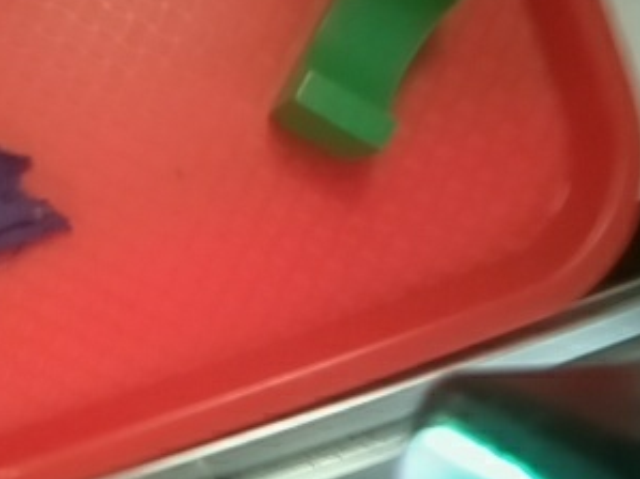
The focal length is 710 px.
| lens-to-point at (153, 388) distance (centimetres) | 21.5 |
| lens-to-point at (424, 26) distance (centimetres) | 22.5 |
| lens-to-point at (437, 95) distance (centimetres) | 24.2 |
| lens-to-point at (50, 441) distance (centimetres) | 20.3 |
